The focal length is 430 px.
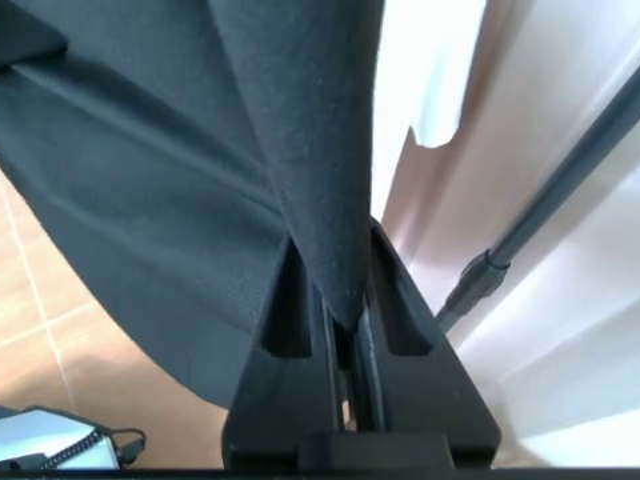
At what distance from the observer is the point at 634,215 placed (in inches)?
22.38

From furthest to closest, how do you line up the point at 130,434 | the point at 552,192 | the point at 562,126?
the point at 130,434 > the point at 562,126 > the point at 552,192

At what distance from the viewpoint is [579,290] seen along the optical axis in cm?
71.5

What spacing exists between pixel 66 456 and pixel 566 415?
0.950 metres

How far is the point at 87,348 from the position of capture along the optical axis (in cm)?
110.5

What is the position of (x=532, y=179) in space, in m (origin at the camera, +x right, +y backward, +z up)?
(0.338, -0.703, 0.097)

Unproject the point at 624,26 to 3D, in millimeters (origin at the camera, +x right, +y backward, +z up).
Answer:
(344, -499, 242)

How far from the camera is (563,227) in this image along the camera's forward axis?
0.644 m

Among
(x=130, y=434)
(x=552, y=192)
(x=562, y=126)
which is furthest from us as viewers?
(x=130, y=434)

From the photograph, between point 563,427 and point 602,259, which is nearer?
point 602,259

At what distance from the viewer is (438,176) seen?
0.805 metres

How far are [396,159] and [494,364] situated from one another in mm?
546

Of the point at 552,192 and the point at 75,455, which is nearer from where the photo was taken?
the point at 552,192

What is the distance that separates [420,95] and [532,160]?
21.2 cm

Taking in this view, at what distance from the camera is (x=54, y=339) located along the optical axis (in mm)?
1100

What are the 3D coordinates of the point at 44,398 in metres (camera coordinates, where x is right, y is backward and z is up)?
(-0.682, -1.022, -0.391)

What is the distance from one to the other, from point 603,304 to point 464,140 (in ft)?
1.131

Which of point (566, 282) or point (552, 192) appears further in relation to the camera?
point (566, 282)

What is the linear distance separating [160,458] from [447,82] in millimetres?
1012

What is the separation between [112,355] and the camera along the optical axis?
111.0 centimetres

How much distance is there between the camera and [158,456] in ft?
3.310

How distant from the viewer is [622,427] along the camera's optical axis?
2.537ft

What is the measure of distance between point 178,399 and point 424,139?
0.877m
